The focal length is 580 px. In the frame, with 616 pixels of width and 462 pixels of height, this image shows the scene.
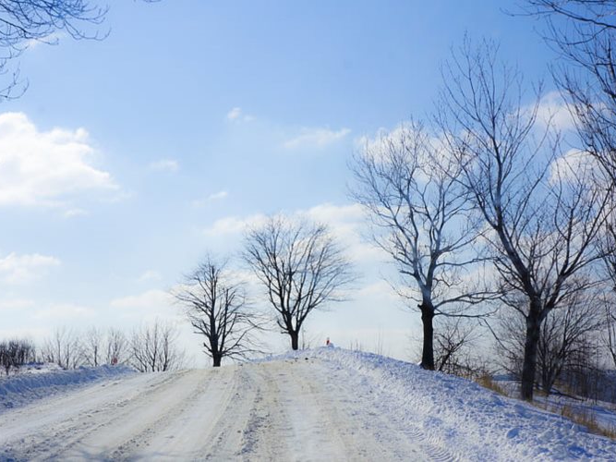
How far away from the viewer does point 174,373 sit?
2066 centimetres

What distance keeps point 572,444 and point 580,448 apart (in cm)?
14

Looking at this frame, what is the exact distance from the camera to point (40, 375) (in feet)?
60.6

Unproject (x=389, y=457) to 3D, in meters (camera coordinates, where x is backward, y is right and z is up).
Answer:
(-7.94, 1.11, -3.09)

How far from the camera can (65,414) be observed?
12.4 meters

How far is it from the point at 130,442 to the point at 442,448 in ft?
15.7

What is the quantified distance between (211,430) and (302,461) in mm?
2655

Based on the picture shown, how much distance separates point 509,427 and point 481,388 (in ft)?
20.5

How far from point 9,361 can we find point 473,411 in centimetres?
2205

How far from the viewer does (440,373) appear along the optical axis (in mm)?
17107

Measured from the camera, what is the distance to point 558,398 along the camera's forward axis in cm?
2443

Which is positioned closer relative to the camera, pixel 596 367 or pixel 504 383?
pixel 504 383

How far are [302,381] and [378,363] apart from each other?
2.56 meters

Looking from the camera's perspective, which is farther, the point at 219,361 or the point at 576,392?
the point at 219,361

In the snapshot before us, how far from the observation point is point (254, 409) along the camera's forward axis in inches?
463

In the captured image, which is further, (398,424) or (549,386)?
(549,386)

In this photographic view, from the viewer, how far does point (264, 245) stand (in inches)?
1889

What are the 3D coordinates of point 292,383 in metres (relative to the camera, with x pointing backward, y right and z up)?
(-15.31, -0.41, -4.01)

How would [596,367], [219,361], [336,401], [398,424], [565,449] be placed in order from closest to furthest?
[565,449] < [398,424] < [336,401] < [596,367] < [219,361]

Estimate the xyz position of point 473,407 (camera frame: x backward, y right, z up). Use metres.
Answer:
(-11.32, 3.21, -3.44)

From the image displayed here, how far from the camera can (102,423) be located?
1088 cm

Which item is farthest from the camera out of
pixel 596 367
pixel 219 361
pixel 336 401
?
pixel 219 361

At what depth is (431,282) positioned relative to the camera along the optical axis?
2142 cm
